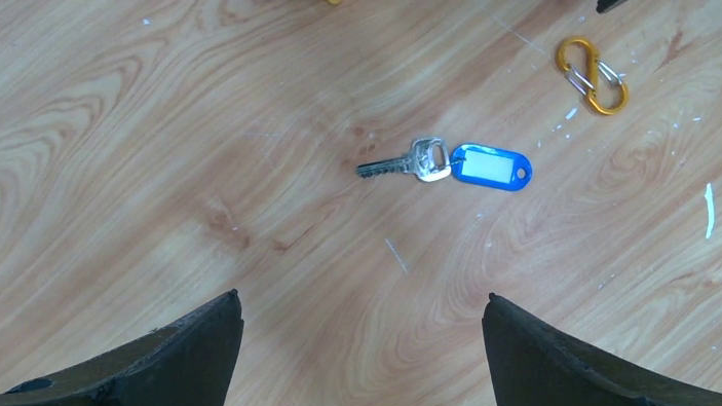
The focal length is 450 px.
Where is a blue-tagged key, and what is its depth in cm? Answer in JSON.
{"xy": [487, 167], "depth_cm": 25.5}
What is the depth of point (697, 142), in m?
0.266
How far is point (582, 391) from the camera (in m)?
0.082
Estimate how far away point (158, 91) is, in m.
0.240
